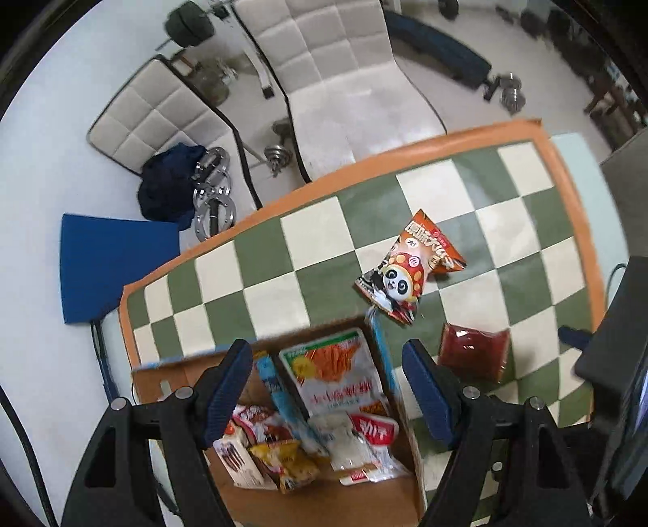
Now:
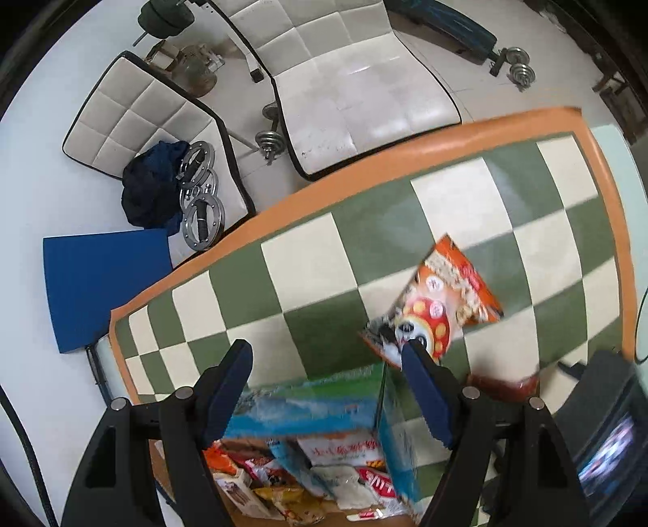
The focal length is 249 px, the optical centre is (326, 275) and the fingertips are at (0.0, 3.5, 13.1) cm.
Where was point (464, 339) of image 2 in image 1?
[439, 292]
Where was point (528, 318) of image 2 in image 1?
[493, 279]
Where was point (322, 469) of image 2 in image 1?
[318, 420]
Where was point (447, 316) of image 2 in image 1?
[422, 265]
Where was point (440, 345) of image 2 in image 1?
[417, 285]
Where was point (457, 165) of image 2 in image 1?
[431, 164]
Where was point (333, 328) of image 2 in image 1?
[334, 281]
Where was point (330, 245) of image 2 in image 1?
[334, 220]
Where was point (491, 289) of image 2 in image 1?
[458, 250]
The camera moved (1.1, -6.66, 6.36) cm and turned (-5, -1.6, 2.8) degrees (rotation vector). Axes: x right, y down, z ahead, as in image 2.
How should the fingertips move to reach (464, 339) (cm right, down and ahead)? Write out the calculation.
In image 1: (439, 292)
Lens distortion: too large to triangulate
Depth by eye ≈ 19.4 cm
Right of the camera ≈ 12.4 cm
Down from the camera ≈ 5.7 cm
From the fingertips = (right, down, depth) − fingertips = (12.4, 5.7, 19.4) − (0.0, 3.5, 13.1) = (12.4, 2.2, 6.3) cm
Would closing now pinch that exact spot? no
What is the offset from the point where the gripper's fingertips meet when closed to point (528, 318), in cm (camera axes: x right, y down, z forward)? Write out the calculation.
In image 1: (493, 279)
Lens distortion: too large to triangulate
Depth by eye ≈ 17.5 cm
Right of the camera ≈ 19.1 cm
Down from the camera ≈ 4.1 cm
From the fingertips = (right, down, depth) − fingertips = (19.1, 4.1, 17.5) − (0.0, 3.5, 13.1) = (19.1, 0.6, 4.4) cm
Would closing now pinch that exact spot? no
